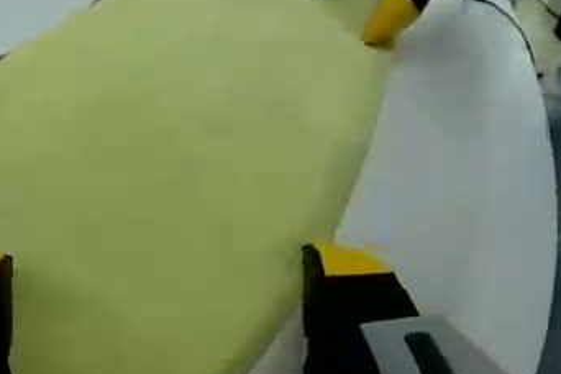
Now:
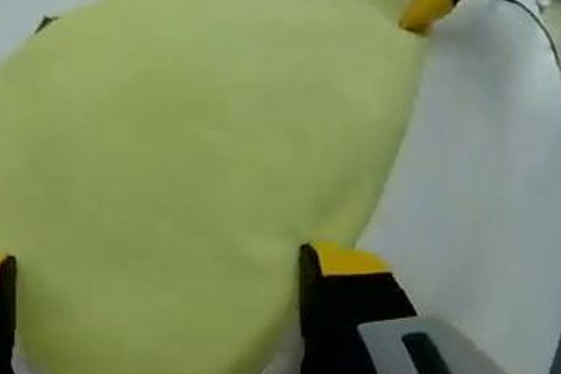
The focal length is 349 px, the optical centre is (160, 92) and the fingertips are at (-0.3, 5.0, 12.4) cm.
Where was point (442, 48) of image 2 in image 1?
[407, 58]
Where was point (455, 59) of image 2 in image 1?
[421, 69]
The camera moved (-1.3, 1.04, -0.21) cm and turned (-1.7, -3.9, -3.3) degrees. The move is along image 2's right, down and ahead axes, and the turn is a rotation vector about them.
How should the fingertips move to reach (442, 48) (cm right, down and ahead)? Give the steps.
Match in image 1: (407, 58)
Lens distortion: too large to triangulate
Estimated depth: about 19.9 cm
Right of the camera: about 21.3 cm
Down from the camera: about -3.3 cm
From the fingertips = (right, down, depth) - fingertips = (21.3, -3.3, 19.9) - (-0.3, 5.0, 12.4) = (21.6, -8.3, 7.5) cm
Is that point where the fingertips would close? no
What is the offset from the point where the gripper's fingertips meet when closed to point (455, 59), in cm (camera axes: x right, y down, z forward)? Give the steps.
Match in image 1: (421, 69)
Lens distortion: too large to triangulate
Estimated depth: about 19.0 cm
Right of the camera: about 22.0 cm
Down from the camera: about -2.4 cm
From the fingertips = (right, down, depth) - fingertips = (22.0, -2.4, 19.0) - (-0.3, 5.0, 12.4) = (22.3, -7.4, 6.6) cm
Is that point where the fingertips would close? no
